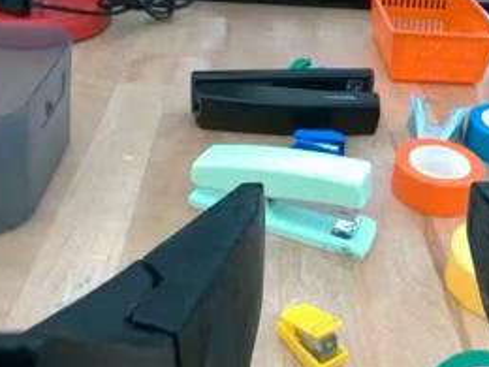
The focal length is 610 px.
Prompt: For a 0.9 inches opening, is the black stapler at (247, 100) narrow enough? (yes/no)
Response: No

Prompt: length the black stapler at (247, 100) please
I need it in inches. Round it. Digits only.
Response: 6

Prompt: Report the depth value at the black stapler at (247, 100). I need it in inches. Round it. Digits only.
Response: 19

